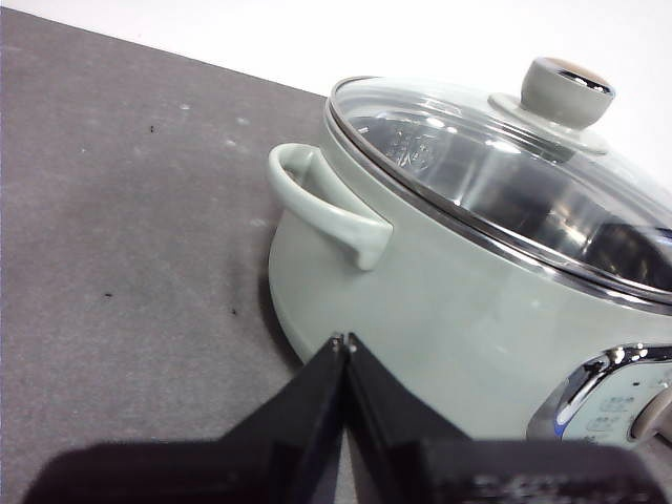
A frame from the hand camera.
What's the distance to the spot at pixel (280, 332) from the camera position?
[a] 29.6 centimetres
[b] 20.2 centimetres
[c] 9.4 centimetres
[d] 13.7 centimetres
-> [a]
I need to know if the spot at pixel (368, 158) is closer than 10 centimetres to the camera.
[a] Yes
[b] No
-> [b]
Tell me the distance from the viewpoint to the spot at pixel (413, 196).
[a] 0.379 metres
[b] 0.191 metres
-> [b]
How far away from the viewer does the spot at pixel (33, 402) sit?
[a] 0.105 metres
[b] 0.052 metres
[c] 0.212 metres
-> [c]
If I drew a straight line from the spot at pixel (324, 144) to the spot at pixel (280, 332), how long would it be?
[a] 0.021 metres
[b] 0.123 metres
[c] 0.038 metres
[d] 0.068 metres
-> [b]
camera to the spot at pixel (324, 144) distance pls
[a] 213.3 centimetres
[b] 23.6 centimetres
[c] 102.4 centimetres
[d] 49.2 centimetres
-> [b]
